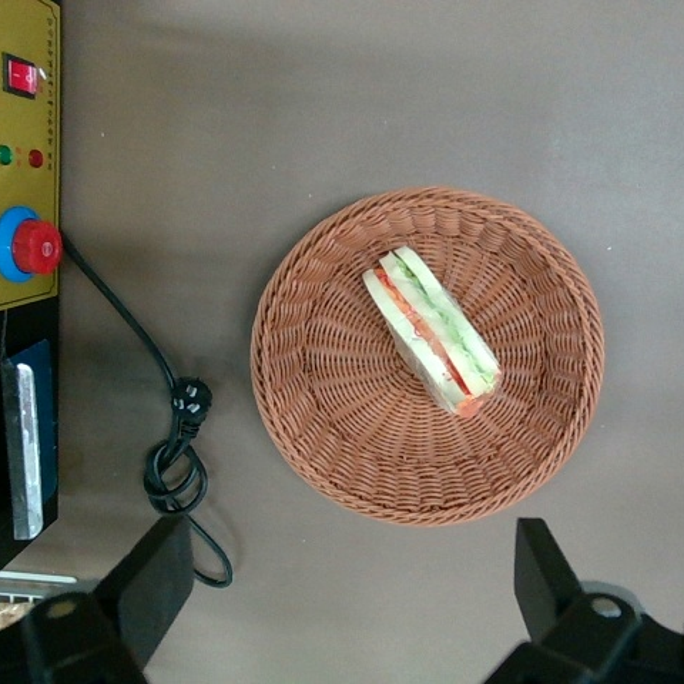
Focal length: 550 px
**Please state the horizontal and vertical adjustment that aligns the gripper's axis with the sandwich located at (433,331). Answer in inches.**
1.6 inches to the right and 0.9 inches up

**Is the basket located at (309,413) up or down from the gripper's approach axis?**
Down

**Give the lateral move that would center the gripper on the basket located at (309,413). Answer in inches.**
2.6 inches to the left

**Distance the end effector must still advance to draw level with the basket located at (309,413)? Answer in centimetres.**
About 33.8 centimetres

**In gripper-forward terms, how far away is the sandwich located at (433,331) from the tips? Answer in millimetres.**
About 257 millimetres

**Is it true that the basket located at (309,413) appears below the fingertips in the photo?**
No

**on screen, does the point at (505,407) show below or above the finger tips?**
Above

